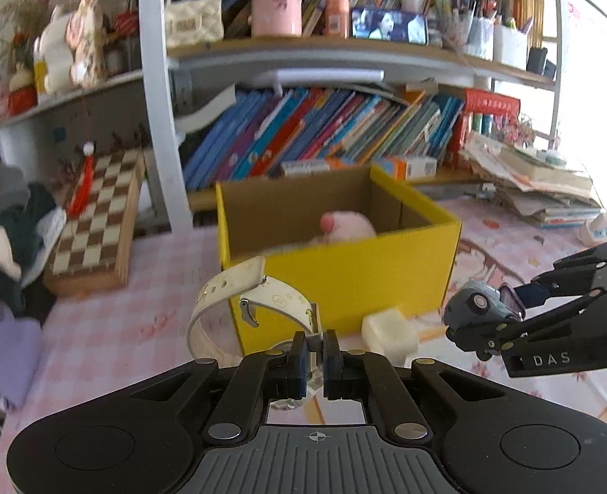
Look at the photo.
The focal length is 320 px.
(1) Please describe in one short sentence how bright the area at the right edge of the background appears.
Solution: The right edge of the background is very bright and appears overexposed.
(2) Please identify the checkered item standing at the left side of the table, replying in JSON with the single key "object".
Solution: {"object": "chessboard"}
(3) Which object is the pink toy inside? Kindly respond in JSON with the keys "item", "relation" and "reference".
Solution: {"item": "pink toy", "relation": "in", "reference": "yellow box"}
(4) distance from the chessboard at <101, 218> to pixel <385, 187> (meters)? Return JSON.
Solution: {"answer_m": 0.440}
